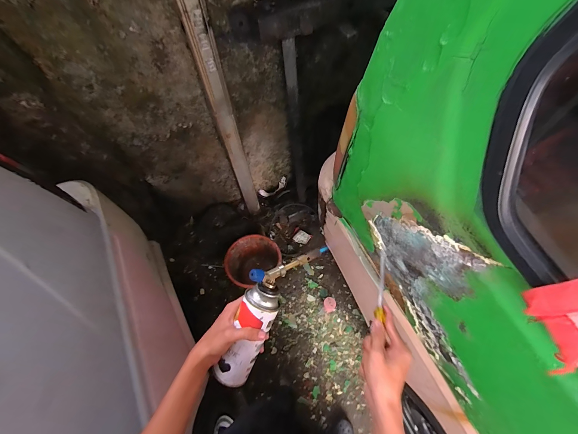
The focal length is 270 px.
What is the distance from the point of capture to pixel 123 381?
558 millimetres

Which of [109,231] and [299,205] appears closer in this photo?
[109,231]

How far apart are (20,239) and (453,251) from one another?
70.4cm

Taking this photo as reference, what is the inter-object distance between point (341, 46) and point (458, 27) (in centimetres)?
94.0

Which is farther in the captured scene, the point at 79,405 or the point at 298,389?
the point at 298,389

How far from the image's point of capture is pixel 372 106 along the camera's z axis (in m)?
0.41

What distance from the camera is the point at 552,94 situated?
29.00 inches

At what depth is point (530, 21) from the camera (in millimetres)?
219

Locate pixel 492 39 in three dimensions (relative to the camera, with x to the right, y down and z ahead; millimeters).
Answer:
(188, -164, 248)

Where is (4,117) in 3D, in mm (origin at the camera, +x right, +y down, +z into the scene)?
(-708, -247, 668)

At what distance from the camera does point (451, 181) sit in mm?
336

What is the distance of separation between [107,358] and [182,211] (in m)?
0.97

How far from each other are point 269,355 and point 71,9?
4.625ft

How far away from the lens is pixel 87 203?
75.0cm

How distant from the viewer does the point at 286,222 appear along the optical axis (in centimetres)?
160.7

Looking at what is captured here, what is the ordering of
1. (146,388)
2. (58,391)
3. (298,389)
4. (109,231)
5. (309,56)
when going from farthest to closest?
1. (298,389)
2. (309,56)
3. (109,231)
4. (146,388)
5. (58,391)

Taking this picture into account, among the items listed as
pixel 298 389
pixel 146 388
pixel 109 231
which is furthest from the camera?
pixel 298 389

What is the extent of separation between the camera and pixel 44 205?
527 mm

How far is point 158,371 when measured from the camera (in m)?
0.68

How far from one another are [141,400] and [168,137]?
2.892 feet

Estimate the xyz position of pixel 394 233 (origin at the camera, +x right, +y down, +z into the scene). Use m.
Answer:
(0.192, 0.030, 0.488)

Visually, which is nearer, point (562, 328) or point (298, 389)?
point (562, 328)

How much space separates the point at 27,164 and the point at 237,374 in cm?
83.9
